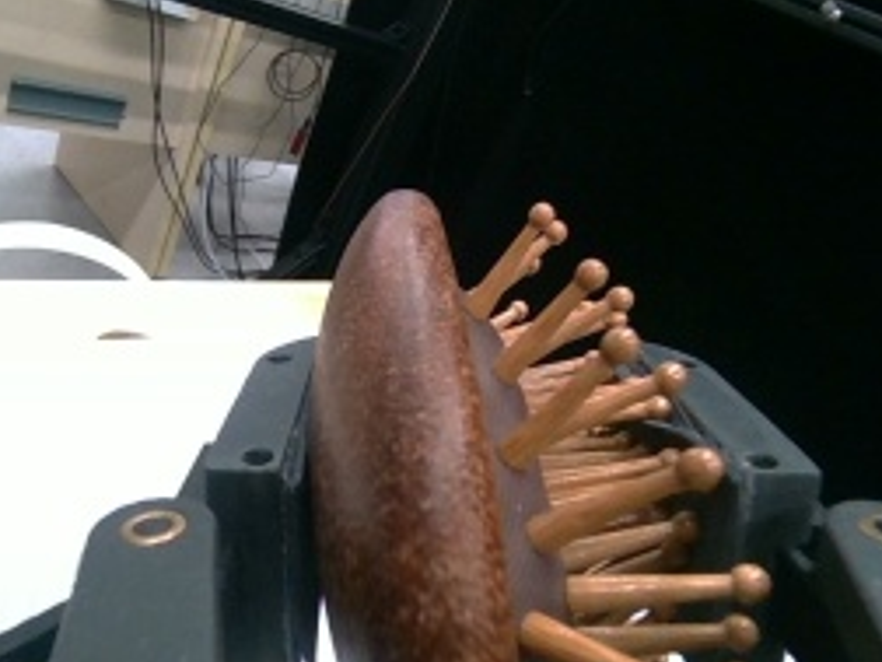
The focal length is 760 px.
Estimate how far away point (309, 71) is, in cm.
164.9
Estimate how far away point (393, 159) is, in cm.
146.6
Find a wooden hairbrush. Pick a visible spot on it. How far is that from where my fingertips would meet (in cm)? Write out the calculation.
Where the fingertips would meet: pixel (461, 408), depth ≈ 11.4 cm
Wooden hairbrush: pixel (547, 597), depth ≈ 8.2 cm
Ahead = object depth − fingertip depth = 8.2 − 11.4 = -3.2 cm
Right of the fingertips ≈ 0.7 cm
Down from the fingertips ≈ 1.8 cm
Straight-line distance = √(ahead² + right² + down²) = √((-3.2)² + 0.7² + 1.8²) = 3.7 cm
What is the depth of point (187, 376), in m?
0.457
